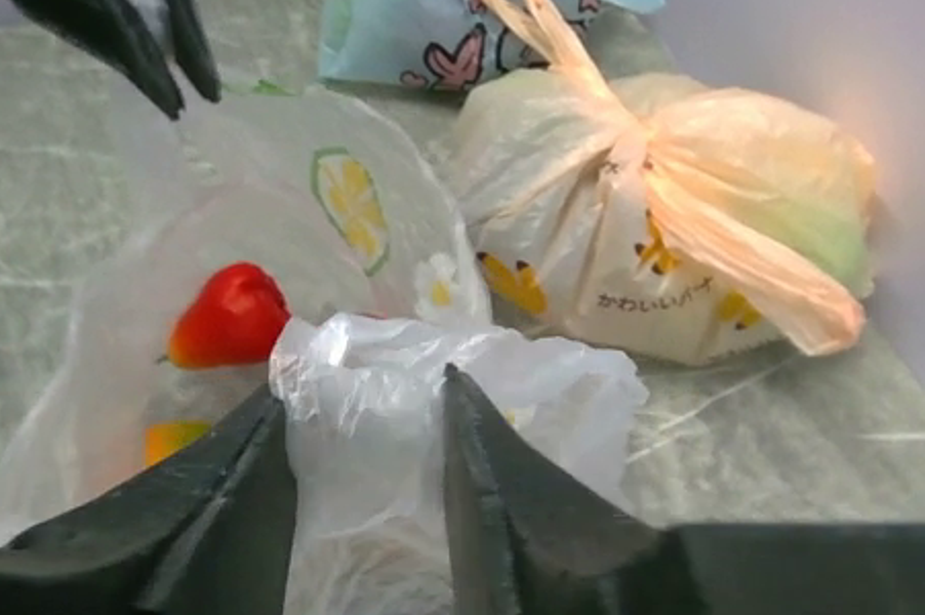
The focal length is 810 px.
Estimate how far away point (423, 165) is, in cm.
34.3
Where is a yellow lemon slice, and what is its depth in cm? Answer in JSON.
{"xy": [345, 191], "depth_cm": 37.7}
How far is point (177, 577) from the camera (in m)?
0.068
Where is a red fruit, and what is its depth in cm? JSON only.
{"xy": [234, 318], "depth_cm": 47.8}
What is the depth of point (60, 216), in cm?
62.5
